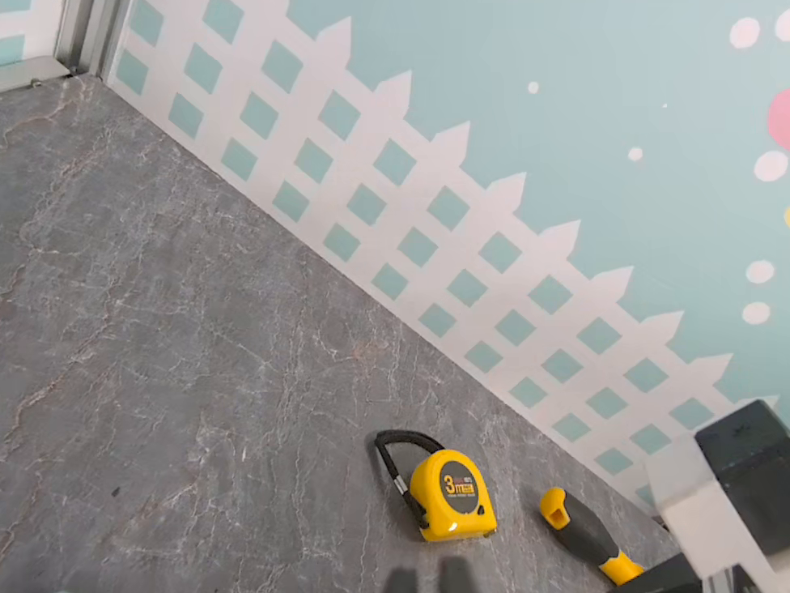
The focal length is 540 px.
2cm of clearance, enough for the yellow tape measure at column 443, row 492?
1: No
2: Yes

1: No

What's the overall length of the yellow tape measure at column 443, row 492?
1: 8.2cm
2: 2.6cm
3: 14.6cm
4: 4.6cm

1: 8.2cm

Need depth of the yellow tape measure at column 443, row 492 from the camera.
1: 36.7cm
2: 19.6cm

1: 36.7cm

